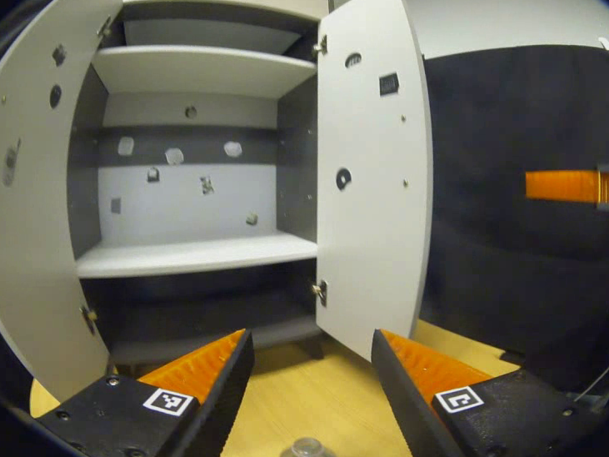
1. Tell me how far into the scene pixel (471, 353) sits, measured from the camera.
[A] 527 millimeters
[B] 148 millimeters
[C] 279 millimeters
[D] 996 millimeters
[A]
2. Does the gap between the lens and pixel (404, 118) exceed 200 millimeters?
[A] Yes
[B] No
[A]
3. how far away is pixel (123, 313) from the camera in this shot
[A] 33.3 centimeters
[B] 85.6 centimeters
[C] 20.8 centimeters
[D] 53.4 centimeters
[D]
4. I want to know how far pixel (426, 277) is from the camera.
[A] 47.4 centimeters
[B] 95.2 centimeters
[B]
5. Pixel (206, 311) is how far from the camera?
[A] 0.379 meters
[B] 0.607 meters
[B]
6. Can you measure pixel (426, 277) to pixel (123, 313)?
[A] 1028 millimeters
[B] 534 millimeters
[A]
